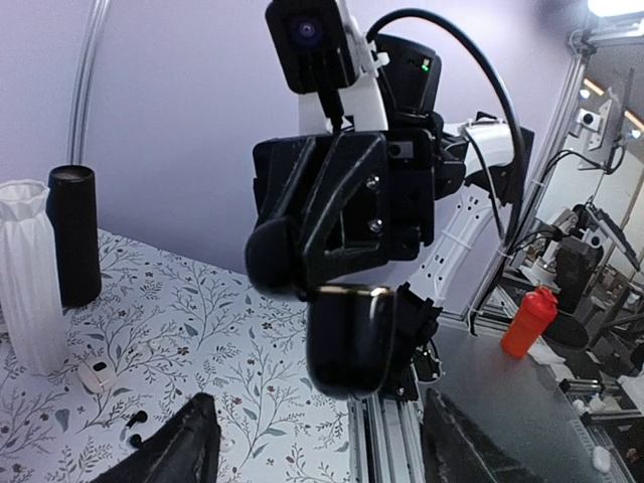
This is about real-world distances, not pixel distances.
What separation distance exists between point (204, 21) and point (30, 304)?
0.58m

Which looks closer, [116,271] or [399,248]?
[399,248]

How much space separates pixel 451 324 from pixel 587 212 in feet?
1.37

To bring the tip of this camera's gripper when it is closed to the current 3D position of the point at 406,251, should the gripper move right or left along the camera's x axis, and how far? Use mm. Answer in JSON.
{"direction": "right", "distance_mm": 45}

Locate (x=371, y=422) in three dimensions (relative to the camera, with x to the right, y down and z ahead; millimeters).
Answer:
(76, 268, 445)

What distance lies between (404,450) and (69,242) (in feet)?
1.83

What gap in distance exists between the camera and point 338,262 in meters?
0.14

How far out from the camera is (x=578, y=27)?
20.19 inches

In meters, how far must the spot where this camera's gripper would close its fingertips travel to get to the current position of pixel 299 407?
0.39

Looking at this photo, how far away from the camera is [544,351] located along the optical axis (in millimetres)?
737

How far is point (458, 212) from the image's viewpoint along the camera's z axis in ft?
1.61

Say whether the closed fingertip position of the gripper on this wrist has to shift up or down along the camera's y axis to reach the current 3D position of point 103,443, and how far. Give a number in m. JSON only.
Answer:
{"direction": "down", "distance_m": 0.180}

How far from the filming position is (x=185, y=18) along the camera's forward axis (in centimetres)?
55.5

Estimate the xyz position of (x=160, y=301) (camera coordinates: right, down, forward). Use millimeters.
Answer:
(-276, 112, 547)

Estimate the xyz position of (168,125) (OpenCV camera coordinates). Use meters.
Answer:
(-0.313, -0.232, 0.642)

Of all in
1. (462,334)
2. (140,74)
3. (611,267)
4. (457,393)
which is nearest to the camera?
(457,393)

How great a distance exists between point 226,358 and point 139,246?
357 millimetres

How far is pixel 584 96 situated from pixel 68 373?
1.06 m

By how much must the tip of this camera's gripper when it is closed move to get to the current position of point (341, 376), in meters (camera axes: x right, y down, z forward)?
(0.005, -0.018, -0.015)

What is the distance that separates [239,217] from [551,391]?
31.58 inches

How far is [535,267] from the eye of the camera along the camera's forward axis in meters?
1.20

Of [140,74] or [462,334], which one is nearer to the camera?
[140,74]

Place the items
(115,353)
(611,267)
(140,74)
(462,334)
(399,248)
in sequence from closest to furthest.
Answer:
(399,248)
(115,353)
(140,74)
(462,334)
(611,267)

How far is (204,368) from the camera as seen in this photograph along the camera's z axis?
0.45 meters

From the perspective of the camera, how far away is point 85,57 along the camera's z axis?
558 millimetres

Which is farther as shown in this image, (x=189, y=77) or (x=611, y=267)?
(x=611, y=267)

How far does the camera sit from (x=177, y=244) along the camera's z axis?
29.41 inches
